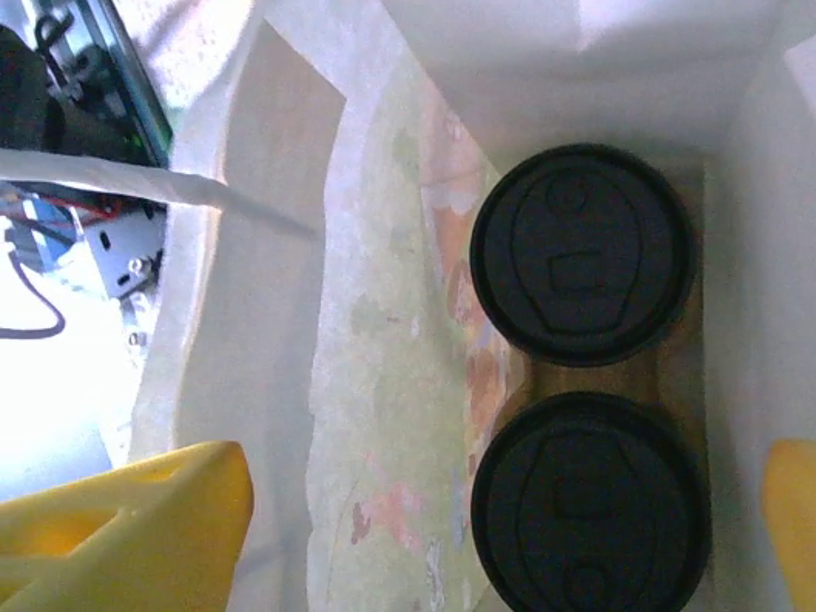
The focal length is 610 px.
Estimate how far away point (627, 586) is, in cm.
20.7
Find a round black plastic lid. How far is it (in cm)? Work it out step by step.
Pixel: (580, 245)
Edges: (483, 305), (681, 207)
Span in the image = sqrt((681 - 483)^2 + (305 - 207)^2) = 221 px
Actual span ≈ 8.3 cm
Depth = focal length * actual span / span in the image = 610 * 8.3 / 221 = 22.9 cm
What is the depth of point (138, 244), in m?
0.422
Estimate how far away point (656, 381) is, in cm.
28.8
